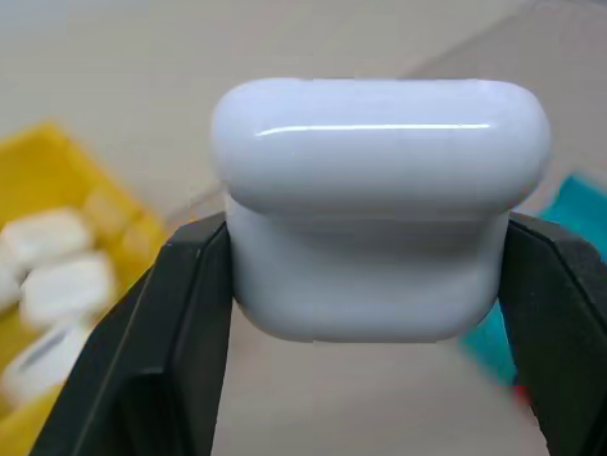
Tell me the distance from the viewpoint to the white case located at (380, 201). Around 7 cm.
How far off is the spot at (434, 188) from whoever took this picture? Around 7 cm.
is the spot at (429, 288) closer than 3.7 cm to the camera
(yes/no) No
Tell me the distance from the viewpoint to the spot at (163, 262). Close to 8 cm.
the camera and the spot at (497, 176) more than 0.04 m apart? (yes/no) Yes
